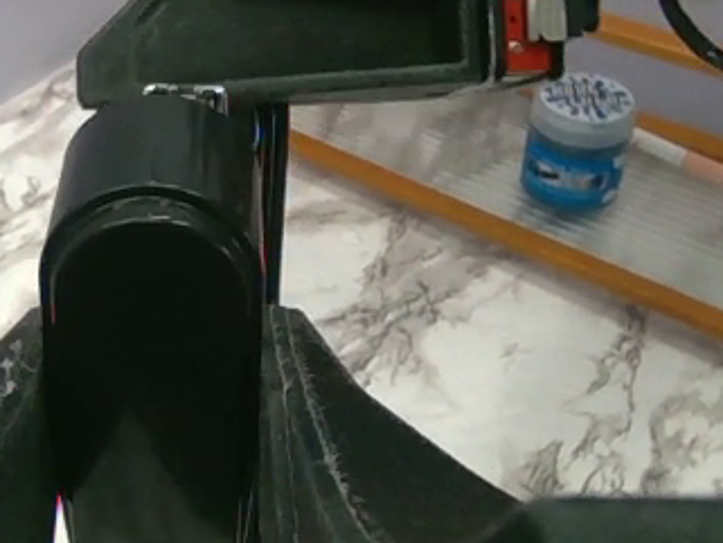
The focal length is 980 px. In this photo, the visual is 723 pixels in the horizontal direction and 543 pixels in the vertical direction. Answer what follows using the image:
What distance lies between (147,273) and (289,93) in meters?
0.088

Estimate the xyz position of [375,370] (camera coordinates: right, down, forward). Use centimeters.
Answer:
(0.5, 5.7, 57.9)

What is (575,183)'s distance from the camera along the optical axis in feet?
2.162

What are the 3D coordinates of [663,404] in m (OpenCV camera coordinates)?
(0.163, 0.072, 0.574)

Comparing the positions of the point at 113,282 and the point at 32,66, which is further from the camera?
the point at 32,66

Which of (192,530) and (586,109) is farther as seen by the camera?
(586,109)

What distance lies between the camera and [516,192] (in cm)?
70.3

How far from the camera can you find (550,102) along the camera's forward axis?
2.107ft

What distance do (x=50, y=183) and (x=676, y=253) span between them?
0.432 m

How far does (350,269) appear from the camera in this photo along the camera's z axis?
64.2 centimetres

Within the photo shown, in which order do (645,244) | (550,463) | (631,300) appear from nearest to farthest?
1. (550,463)
2. (631,300)
3. (645,244)

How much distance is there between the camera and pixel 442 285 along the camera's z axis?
2.082 ft

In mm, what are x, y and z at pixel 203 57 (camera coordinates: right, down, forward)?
(-33, -44, 197)

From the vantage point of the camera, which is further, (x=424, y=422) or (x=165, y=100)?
(x=424, y=422)

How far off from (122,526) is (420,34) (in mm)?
114

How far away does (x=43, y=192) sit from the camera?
68.8cm

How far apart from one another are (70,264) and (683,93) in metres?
0.686

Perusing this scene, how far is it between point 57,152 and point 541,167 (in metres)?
0.356

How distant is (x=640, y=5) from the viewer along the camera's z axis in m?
0.706

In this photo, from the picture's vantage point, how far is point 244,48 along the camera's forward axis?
7.78 inches

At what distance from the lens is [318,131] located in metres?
0.753

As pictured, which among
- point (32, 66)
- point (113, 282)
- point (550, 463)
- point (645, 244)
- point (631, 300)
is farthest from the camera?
point (32, 66)
